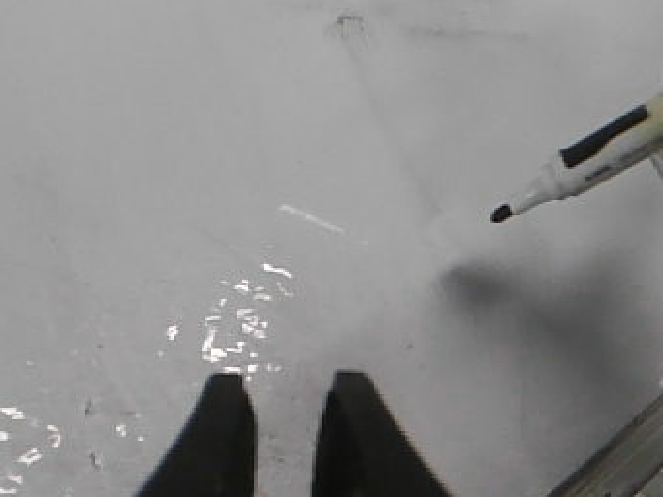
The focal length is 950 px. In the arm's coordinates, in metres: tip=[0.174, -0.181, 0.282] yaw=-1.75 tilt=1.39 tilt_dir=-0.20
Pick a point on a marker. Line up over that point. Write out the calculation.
Marker: pixel (631, 140)
Where the gripper would land: (280, 488)
Error right in the image ~ 0.114 m
Error up in the image ~ 0.175 m
Image right, in the arm's axes = (cos(yaw), sin(yaw)) = (cos(-1.75), sin(-1.75)) = (-0.178, -0.984)
Image up, in the arm's axes = (-sin(yaw), cos(yaw)) = (0.984, -0.178)
Move = error right * image right + error up * image up = 0.114 * (-0.178, -0.984) + 0.175 * (0.984, -0.178) = (0.152, -0.143) m
Target = tip + move = (0.174, -0.181) + (0.152, -0.143) = (0.326, -0.324) m
Distance to move = sqrt(0.152**2 + (-0.143)**2) = 0.209 m
Lined up before moving (within 0.02 m)? 0.209 >= 0.02, so no
